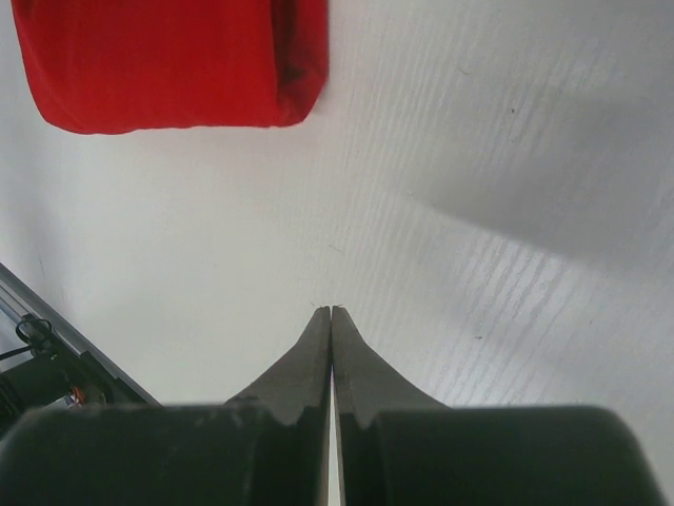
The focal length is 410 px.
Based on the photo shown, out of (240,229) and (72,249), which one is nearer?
(240,229)

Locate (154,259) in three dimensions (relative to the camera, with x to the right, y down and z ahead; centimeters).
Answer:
(-14.9, -0.3, 33.6)

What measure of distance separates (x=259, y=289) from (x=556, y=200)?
187mm

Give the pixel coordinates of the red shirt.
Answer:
(158, 63)

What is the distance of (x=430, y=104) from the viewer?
170 mm

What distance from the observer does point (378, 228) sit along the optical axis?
208 millimetres

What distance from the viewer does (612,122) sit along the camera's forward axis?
13.9 cm

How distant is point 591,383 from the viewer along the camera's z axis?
0.18 metres

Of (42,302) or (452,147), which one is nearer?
(452,147)

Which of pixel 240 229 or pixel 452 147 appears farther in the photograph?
pixel 240 229

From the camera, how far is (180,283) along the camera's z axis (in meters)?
0.33

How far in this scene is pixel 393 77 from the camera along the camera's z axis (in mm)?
175

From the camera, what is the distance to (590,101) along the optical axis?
0.458ft

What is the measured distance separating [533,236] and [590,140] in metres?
0.04

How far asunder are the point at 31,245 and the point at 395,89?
481mm

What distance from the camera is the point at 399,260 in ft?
0.68

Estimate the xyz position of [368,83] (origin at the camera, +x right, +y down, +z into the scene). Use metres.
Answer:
(0.014, -0.080, 0.182)

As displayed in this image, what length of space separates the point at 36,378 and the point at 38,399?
0.079 feet
